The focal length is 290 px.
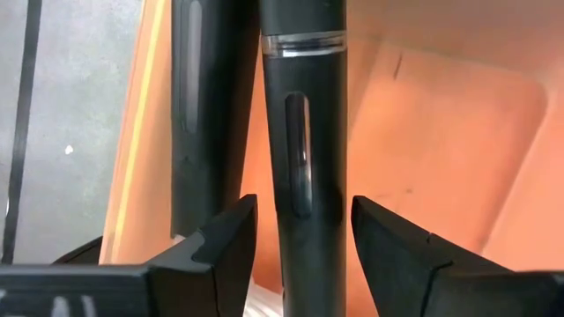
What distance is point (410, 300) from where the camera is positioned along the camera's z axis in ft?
0.224

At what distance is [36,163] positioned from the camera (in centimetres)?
135.4

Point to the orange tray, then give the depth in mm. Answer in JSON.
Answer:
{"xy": [441, 115], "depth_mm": 147}

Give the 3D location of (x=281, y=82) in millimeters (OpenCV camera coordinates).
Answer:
(-1, -24, 87)

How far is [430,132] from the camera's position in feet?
0.490

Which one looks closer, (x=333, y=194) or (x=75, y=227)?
(x=333, y=194)

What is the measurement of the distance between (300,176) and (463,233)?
114 mm

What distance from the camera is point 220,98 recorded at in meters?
0.105

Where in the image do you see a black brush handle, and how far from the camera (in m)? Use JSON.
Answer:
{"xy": [301, 132], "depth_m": 0.090}

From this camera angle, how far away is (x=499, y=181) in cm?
14.5

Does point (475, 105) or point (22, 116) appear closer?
point (475, 105)

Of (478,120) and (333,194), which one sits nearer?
(333,194)

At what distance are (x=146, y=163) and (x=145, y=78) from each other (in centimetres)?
4.0

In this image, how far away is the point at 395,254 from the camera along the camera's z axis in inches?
2.93

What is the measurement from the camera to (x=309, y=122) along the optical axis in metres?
0.089

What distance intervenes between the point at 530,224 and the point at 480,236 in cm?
2.4

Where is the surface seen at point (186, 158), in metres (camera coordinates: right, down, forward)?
(-0.038, -0.001, 0.111)

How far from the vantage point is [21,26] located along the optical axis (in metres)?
1.265

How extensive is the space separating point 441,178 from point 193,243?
0.445 ft
